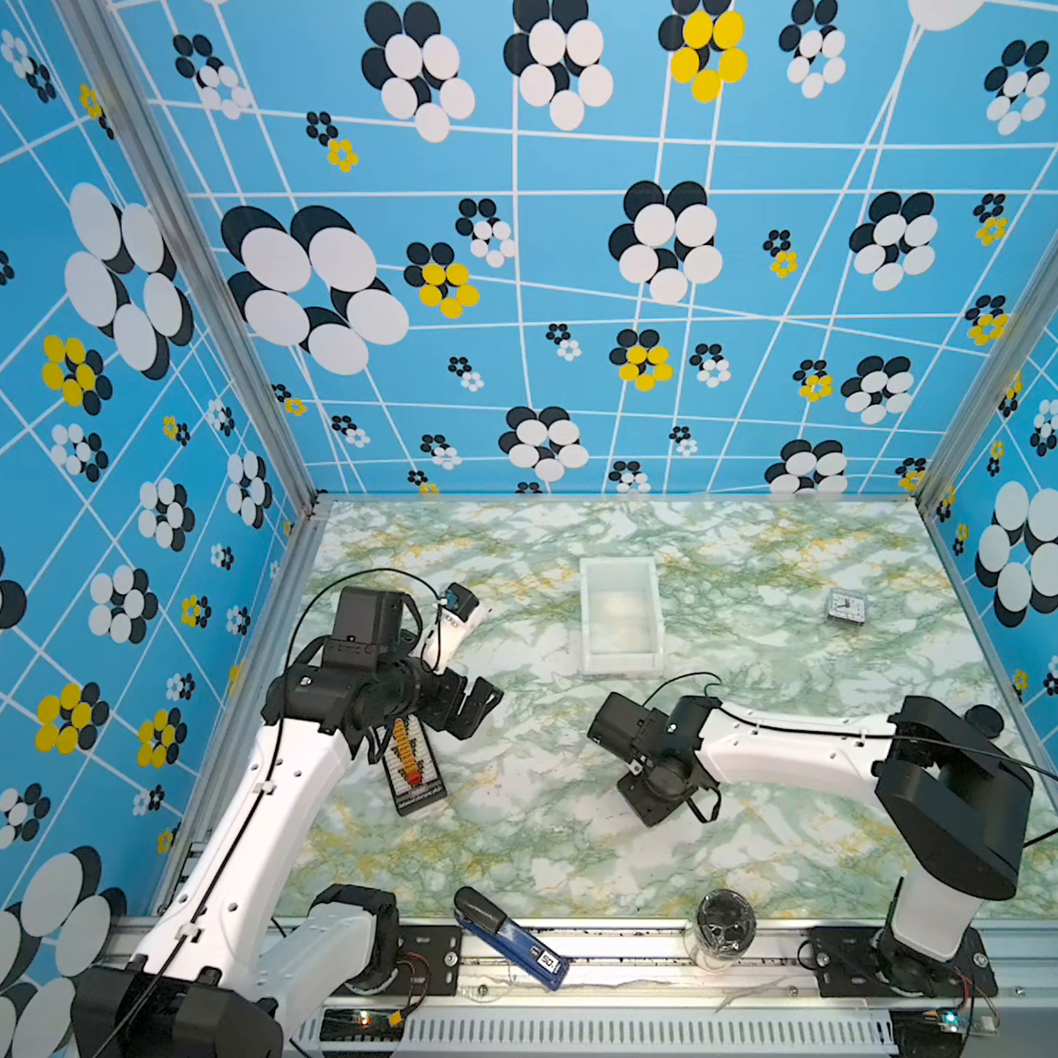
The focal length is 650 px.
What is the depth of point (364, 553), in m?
1.148
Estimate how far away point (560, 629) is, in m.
1.045
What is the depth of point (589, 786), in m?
0.883
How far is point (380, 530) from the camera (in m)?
1.185
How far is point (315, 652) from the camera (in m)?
0.603
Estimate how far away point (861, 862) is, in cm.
82.0
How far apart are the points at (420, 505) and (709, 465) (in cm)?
55.1
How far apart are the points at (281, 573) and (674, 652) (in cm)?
71.8
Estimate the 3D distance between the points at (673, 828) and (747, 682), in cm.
24.9
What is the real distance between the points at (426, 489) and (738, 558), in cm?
60.6
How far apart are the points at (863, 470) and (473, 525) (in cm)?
73.6
